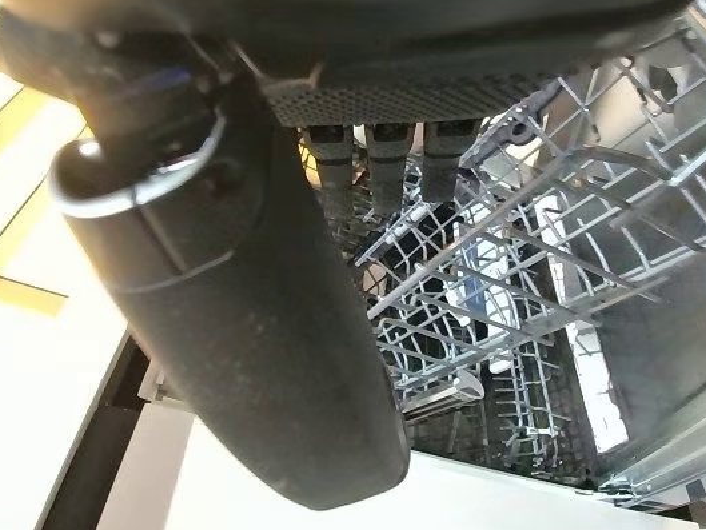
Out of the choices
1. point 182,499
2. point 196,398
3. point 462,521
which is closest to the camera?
point 196,398

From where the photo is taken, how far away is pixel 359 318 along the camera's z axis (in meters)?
0.08

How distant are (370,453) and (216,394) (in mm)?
36

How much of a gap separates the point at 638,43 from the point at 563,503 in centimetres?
53.1

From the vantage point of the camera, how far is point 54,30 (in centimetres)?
4.7

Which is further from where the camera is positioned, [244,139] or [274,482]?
[274,482]

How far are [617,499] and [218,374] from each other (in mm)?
619

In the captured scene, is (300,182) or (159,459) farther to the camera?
(159,459)

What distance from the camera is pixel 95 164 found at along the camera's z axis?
0.174 feet

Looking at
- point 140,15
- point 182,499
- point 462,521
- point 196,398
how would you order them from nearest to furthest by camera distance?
point 140,15 < point 196,398 < point 182,499 < point 462,521

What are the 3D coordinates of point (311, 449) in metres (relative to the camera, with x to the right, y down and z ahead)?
(-0.008, 0.036, 0.077)

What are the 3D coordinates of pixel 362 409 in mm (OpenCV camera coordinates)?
(2, 28, 77)

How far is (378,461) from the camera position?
8.6cm

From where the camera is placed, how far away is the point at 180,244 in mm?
54

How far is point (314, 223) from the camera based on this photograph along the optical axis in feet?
0.21

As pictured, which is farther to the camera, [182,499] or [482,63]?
[182,499]

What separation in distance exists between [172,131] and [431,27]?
1.32 inches

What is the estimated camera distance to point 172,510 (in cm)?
24.3

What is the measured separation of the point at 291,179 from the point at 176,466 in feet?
0.87

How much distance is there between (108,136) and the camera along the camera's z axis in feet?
0.17

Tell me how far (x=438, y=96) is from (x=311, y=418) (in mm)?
61

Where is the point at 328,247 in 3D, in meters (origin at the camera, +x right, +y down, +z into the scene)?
(-0.004, -0.003, 0.067)

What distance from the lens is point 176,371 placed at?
0.07 m
